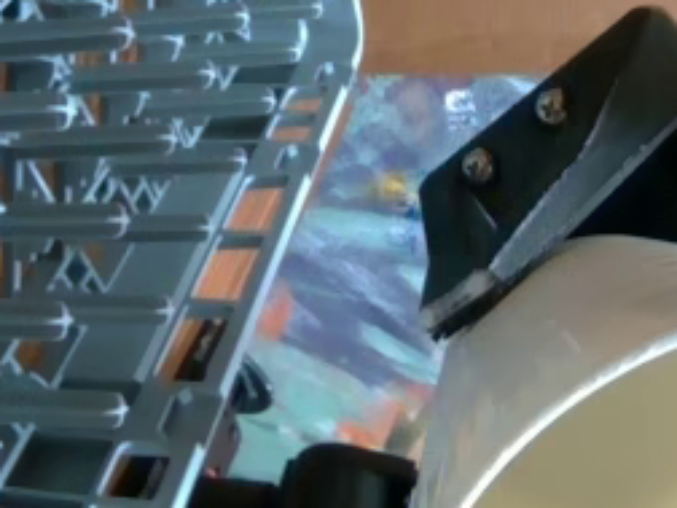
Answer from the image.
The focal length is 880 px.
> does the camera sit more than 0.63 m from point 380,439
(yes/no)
yes
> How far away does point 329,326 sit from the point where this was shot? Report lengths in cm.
around 116.1 cm
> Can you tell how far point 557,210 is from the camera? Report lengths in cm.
around 13.6 cm
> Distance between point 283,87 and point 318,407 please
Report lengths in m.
around 0.771 m
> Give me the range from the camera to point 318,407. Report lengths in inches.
around 49.9 in
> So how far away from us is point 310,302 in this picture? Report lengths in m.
around 1.140 m
